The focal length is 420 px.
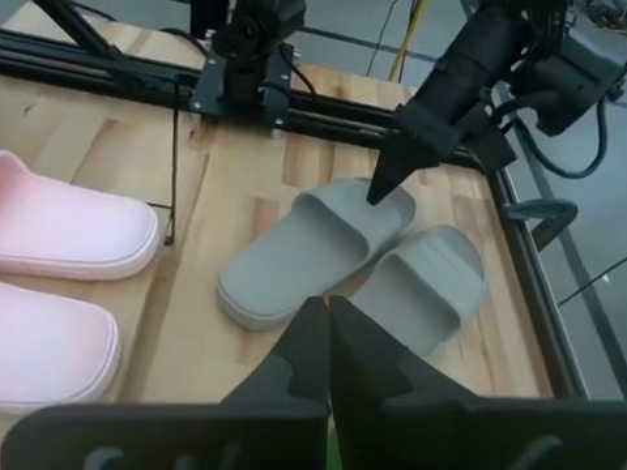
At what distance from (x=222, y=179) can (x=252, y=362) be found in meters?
0.229

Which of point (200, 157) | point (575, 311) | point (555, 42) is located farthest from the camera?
point (575, 311)

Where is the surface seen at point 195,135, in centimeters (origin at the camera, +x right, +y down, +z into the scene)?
(-15.5, -13.0, 54.2)

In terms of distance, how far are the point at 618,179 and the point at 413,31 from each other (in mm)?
2057

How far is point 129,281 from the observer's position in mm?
348

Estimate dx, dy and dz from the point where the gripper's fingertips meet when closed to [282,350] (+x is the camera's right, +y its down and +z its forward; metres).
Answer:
(-0.009, 0.001, -0.037)

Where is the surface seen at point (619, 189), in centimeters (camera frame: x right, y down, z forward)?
(162.6, -24.0, 232.9)

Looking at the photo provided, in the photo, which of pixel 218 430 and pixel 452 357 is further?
pixel 452 357

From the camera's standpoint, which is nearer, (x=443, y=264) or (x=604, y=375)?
(x=443, y=264)

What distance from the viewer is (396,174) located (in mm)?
416

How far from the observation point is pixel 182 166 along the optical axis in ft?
1.652

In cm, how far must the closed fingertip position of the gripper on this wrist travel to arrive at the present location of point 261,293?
28.7

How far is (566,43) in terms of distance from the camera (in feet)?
1.191

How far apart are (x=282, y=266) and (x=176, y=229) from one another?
127 millimetres

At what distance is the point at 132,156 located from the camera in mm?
495

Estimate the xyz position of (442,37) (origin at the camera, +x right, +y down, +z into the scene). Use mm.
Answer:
(936, -1448, 3145)

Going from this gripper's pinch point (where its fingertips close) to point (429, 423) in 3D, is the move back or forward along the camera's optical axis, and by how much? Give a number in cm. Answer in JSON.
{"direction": "back", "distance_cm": 5.8}

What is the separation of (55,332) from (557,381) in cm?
45.3

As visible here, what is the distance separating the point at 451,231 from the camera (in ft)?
1.594

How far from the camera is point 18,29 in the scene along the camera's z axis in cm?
58.4

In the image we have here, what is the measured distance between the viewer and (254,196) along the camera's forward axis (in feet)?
1.644

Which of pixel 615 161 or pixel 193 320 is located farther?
pixel 615 161

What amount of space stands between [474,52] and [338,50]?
2.403m

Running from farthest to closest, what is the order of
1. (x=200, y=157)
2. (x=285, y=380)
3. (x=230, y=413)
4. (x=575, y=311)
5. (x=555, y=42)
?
(x=575, y=311)
(x=200, y=157)
(x=555, y=42)
(x=285, y=380)
(x=230, y=413)

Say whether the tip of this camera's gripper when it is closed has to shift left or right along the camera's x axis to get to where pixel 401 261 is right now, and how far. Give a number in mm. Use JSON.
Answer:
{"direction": "right", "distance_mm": 80}

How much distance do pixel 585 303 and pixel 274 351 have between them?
2.008m

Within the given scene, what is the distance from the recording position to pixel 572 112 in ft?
1.226
